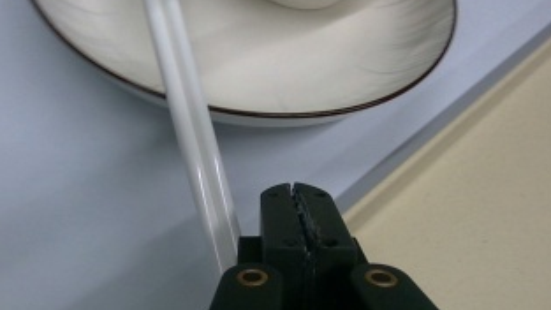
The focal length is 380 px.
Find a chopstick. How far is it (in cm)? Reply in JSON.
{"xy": [187, 104], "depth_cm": 10.3}
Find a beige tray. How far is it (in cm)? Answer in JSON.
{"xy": [499, 215], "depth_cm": 15.7}
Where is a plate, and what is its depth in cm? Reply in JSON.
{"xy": [301, 66], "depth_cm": 16.9}
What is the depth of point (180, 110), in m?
0.103
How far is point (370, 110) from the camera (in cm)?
17.6
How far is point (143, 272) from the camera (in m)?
0.130
